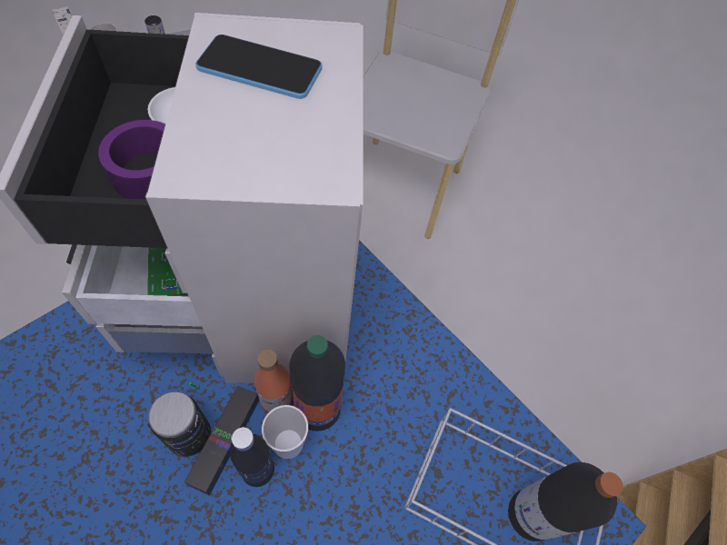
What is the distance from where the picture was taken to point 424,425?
104.3 centimetres

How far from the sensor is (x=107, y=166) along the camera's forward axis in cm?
66.6

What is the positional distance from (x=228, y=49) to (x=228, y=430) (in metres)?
0.645

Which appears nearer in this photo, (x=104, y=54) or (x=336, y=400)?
(x=104, y=54)

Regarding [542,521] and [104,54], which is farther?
[542,521]

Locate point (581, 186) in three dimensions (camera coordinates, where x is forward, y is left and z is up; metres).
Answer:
(2.333, -0.945, 0.373)

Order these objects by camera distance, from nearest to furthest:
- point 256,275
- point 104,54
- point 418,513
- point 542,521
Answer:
point 256,275 < point 104,54 < point 542,521 < point 418,513

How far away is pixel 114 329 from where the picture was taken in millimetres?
882

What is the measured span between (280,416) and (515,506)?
44.1 cm

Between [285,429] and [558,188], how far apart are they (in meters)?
1.766

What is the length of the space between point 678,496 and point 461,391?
0.727 m

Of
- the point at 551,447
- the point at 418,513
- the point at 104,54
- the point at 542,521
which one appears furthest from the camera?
the point at 551,447

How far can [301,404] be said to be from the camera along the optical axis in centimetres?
91.0

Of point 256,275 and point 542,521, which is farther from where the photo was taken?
point 542,521

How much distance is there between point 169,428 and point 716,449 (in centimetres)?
176.6

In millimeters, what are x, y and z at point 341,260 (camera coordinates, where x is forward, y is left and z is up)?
(674, 28, 15)

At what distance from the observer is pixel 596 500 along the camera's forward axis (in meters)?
0.726

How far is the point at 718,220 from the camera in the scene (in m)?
2.289

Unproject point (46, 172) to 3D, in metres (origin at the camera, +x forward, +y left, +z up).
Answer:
(0.639, 0.377, 0.119)

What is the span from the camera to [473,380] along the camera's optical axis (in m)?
1.099

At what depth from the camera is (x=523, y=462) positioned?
1.015 meters

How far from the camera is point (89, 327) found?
43.29 inches

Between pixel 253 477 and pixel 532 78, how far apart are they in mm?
2450
